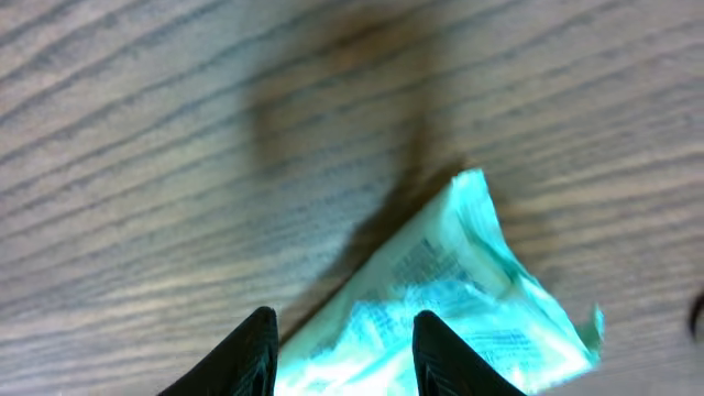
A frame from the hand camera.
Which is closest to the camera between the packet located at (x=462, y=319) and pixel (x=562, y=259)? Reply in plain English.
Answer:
In the depth comparison of the packet located at (x=462, y=319) and pixel (x=562, y=259), the closer one is the packet located at (x=462, y=319).
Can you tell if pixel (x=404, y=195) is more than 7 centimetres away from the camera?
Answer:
Yep
